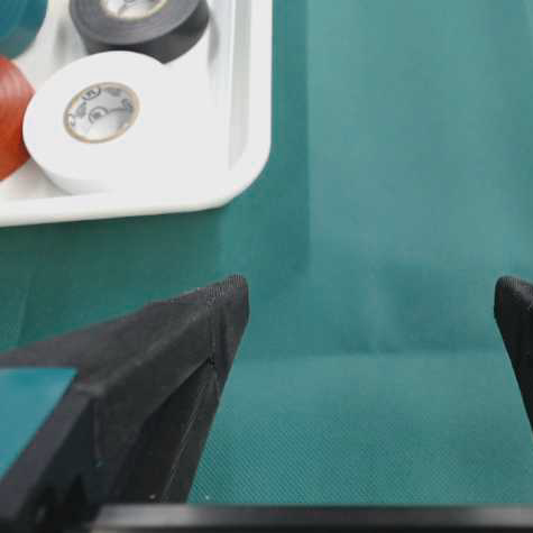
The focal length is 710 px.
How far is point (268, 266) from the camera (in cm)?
31.7
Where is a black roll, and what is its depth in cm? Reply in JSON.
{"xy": [163, 34], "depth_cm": 36.1}
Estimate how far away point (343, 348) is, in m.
0.297
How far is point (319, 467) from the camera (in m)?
0.274
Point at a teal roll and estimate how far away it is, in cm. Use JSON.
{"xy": [26, 21], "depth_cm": 37.0}
